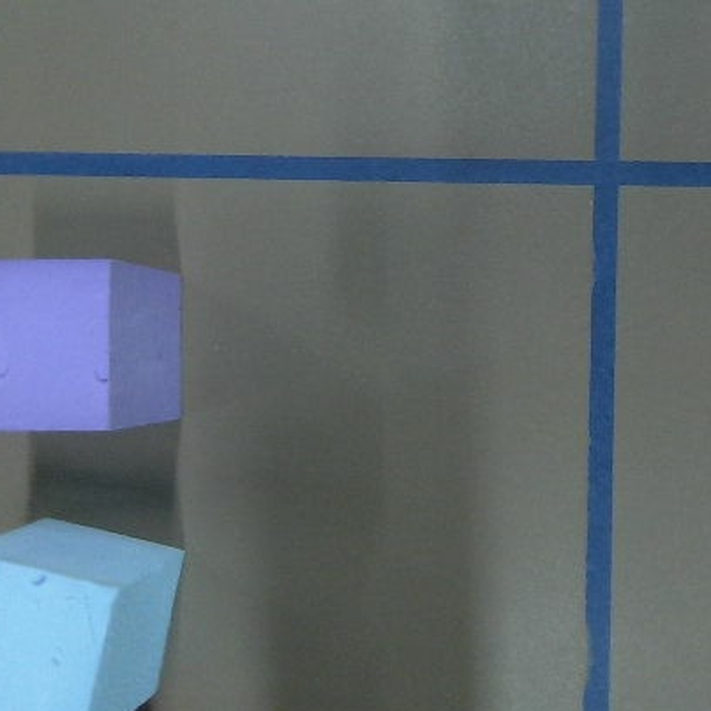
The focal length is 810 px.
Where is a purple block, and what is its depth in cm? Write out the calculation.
Location: (59, 344)
Edge pixels: (62, 260), (62, 429)
Apparent size = 429 − 260 = 169 px
Real size ≈ 5.9 cm
Distance from the camera = focal length × real size ÷ apparent size = 810 × 5.9 ÷ 169 = 28.3 cm
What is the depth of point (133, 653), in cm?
30.6
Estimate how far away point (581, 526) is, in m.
0.326
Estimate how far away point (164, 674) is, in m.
0.337
